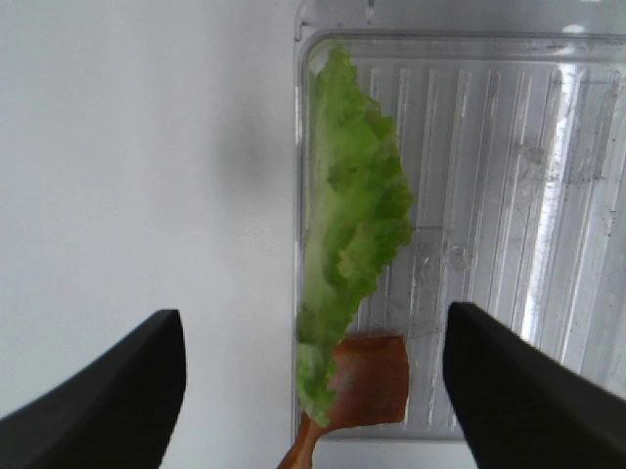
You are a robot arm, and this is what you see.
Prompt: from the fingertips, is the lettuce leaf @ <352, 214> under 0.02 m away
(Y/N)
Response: N

